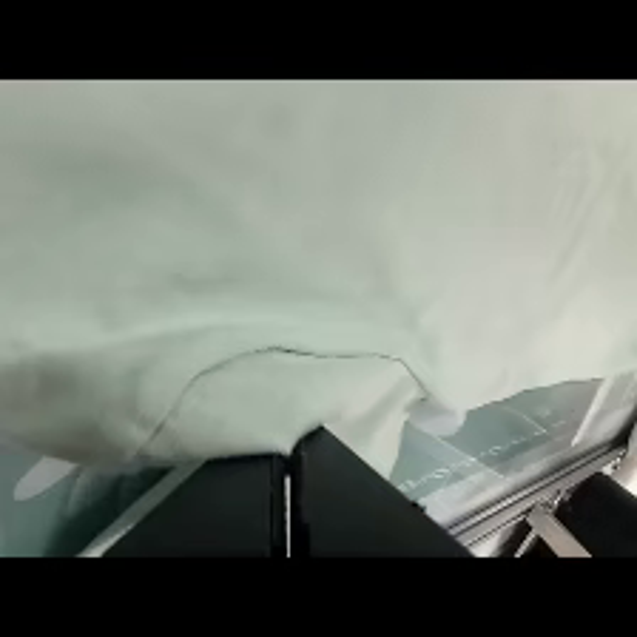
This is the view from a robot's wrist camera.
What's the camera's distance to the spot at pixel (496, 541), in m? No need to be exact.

I'd estimate 0.60 metres.

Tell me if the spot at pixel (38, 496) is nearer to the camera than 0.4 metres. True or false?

true

